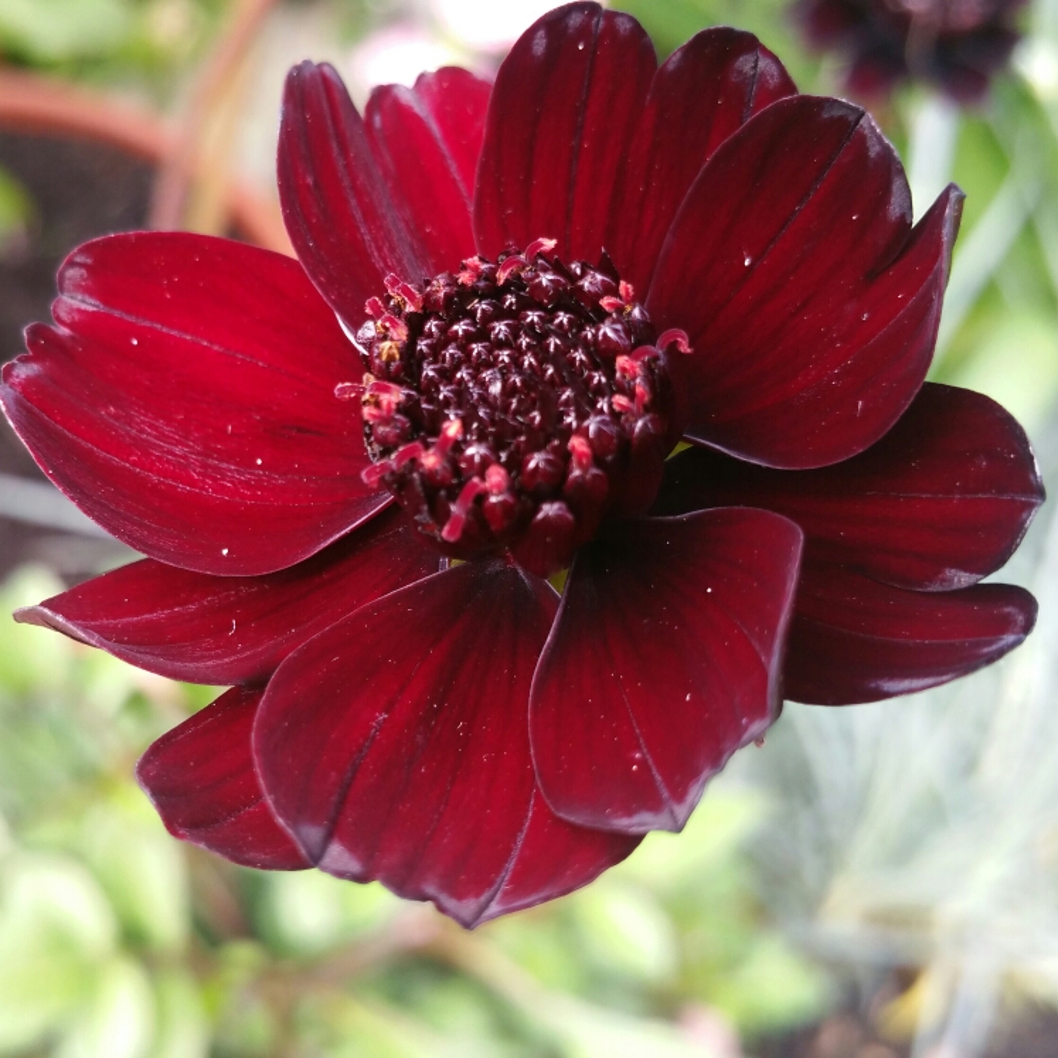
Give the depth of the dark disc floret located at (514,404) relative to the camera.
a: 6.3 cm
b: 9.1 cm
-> a
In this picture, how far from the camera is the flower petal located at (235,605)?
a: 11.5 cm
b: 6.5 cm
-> b
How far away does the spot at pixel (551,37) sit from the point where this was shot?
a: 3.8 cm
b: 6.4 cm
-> b
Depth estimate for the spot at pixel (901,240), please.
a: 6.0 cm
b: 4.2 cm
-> a
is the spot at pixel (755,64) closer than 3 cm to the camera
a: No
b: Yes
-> a
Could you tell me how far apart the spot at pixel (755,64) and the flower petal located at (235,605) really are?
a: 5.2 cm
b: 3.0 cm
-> b
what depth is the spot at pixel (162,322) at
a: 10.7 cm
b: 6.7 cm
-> b
